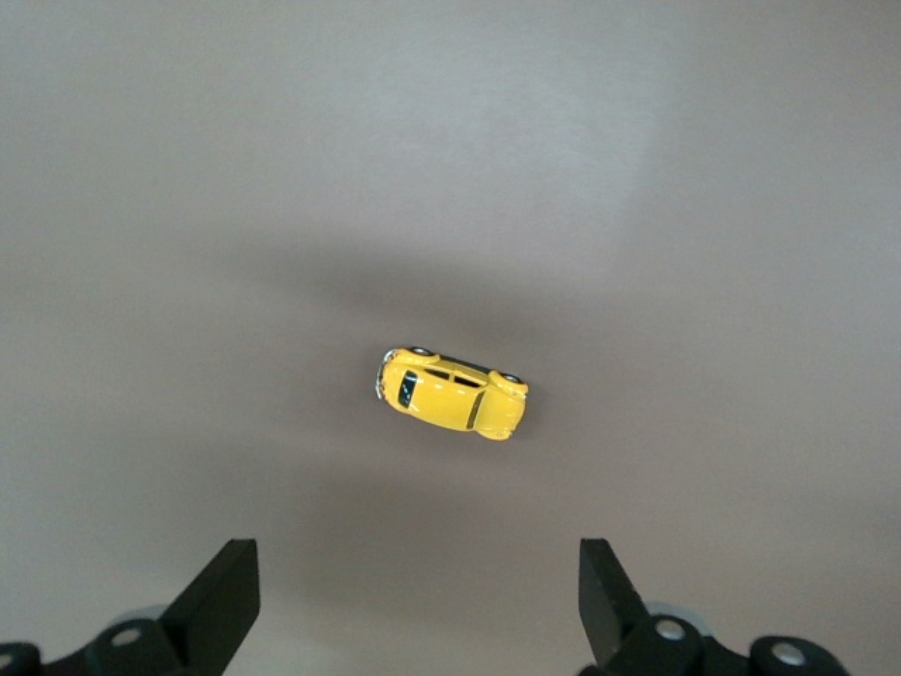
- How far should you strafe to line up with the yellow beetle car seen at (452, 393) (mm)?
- 8 mm right
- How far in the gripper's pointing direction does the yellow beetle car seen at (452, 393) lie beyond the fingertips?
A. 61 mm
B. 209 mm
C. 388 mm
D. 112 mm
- B
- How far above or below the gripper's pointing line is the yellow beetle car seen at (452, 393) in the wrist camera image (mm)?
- 10 mm up
